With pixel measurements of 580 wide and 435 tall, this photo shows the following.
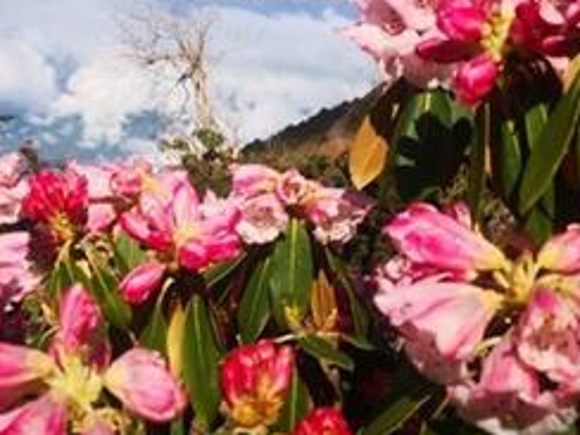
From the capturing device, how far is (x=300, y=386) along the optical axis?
1115 millimetres

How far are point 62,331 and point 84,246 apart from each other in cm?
47

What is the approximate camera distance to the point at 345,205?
1.24 meters

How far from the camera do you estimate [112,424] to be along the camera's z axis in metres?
0.75

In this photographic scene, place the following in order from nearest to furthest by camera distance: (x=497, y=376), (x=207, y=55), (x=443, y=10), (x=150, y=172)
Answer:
(x=497, y=376) < (x=443, y=10) < (x=150, y=172) < (x=207, y=55)

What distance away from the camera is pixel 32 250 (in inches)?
49.8

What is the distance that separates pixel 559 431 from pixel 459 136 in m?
0.43

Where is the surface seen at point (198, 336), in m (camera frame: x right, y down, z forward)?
(-0.12, 0.15, 1.11)

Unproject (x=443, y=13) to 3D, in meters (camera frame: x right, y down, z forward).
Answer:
(0.16, -0.22, 0.95)

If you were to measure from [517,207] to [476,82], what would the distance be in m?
0.15

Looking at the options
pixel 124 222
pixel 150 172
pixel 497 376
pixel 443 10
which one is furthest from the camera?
pixel 150 172

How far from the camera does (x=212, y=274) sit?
1.24 m

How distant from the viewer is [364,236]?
2.13 meters

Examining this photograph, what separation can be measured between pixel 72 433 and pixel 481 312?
14.4 inches

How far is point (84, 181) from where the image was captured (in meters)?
1.25

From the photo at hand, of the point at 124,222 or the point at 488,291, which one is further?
the point at 124,222

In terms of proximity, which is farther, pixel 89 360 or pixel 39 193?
pixel 39 193

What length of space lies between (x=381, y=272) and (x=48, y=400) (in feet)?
1.87

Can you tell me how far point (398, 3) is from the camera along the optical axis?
3.55 ft

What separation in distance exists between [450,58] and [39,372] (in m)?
0.55

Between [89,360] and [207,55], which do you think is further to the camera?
[207,55]

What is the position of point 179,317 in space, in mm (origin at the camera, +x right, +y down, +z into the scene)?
(-145, 130, 1127)

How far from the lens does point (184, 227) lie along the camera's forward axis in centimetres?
114
